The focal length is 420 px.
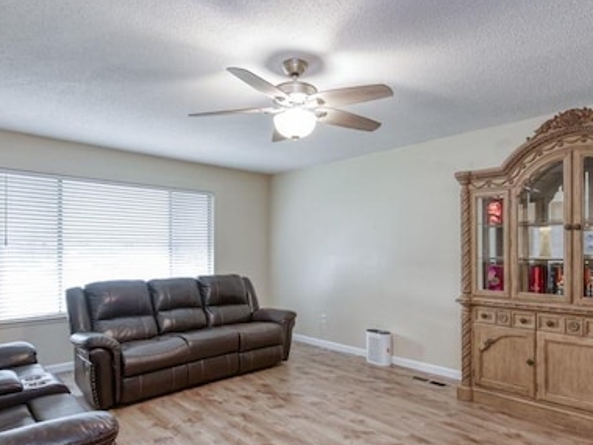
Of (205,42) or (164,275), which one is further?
(164,275)

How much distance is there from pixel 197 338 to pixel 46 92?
251cm

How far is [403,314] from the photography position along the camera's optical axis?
193 inches

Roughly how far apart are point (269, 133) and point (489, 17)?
2456mm

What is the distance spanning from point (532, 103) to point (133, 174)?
4.39 meters

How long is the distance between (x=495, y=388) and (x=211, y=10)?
3545mm

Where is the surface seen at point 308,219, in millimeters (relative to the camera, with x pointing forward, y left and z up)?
(6194, -177, 28)

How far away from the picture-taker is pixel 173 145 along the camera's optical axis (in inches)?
194

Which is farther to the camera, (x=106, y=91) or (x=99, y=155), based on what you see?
(x=99, y=155)

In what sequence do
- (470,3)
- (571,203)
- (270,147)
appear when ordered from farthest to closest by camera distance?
(270,147) > (571,203) > (470,3)

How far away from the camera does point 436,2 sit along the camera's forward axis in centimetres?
212

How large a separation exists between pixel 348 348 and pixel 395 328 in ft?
2.68

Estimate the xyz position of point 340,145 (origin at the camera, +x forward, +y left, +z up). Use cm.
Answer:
(498, -52, 88)

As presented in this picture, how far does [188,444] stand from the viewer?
2915 millimetres

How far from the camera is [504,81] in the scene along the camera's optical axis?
3.09m

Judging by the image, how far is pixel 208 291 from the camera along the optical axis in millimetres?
5116

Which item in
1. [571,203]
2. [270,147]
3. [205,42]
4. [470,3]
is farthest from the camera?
[270,147]

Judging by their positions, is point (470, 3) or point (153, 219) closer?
point (470, 3)

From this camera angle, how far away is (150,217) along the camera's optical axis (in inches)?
217

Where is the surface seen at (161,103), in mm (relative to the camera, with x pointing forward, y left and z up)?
(3551, 1105, 961)

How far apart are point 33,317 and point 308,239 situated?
11.5 feet

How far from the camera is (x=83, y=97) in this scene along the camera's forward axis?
344 cm

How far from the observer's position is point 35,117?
157 inches
